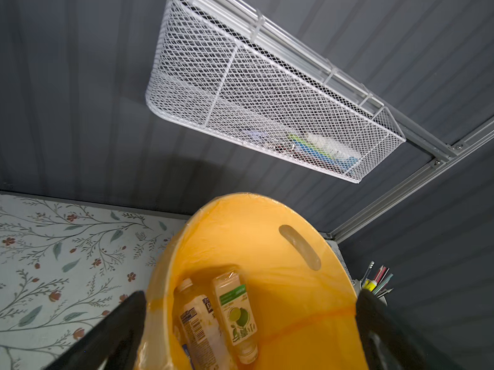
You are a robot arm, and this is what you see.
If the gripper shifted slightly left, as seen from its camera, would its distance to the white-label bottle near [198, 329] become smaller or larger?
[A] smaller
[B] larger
A

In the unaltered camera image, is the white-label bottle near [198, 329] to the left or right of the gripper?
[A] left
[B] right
A

